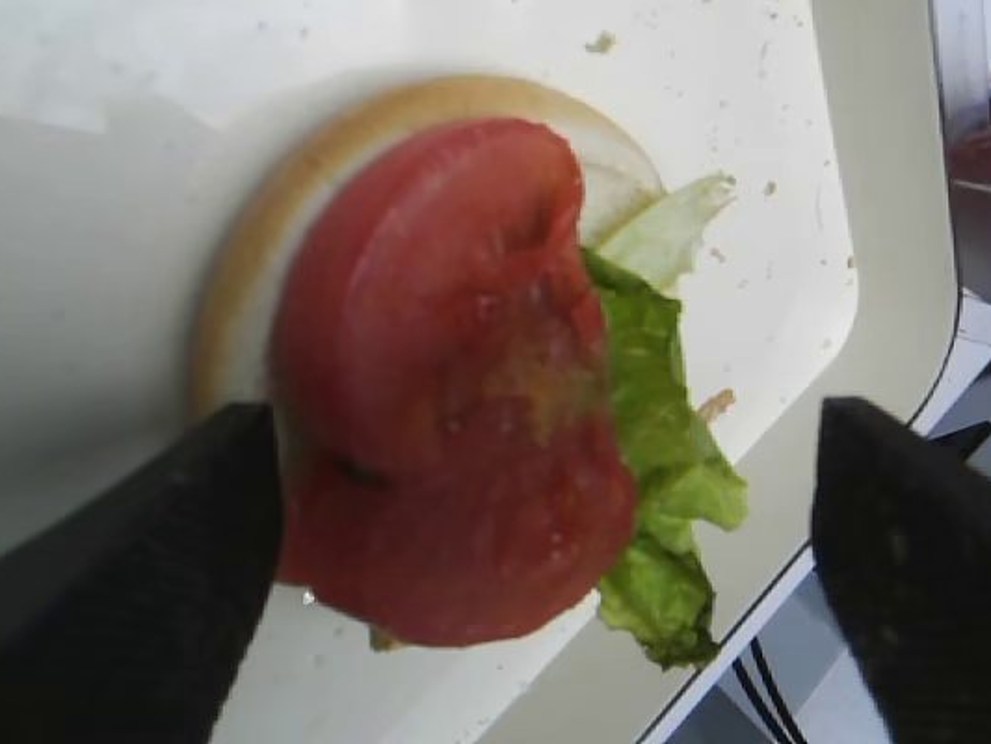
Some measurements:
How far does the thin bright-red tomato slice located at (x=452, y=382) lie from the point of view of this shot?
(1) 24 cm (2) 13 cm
2

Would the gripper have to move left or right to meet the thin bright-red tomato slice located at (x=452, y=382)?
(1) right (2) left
2

